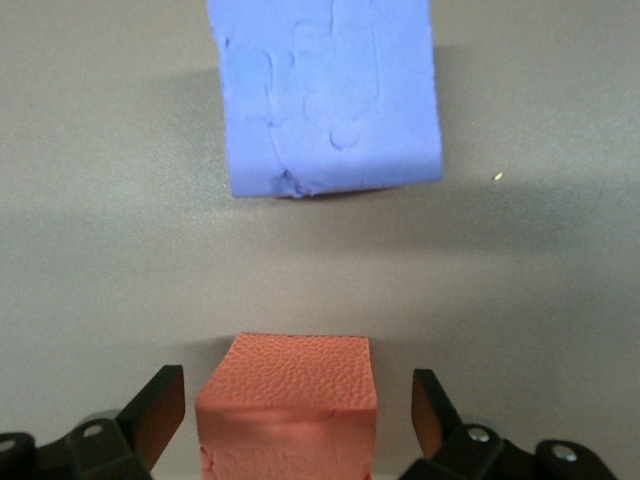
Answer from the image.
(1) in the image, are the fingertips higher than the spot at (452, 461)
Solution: Yes
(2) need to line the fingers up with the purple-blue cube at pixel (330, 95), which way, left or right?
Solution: Right
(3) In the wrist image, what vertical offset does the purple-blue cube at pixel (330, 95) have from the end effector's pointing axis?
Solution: 10.8 centimeters up
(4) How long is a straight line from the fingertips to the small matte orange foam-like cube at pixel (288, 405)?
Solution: 4.4 centimeters
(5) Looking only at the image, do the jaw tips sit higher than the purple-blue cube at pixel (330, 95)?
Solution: No
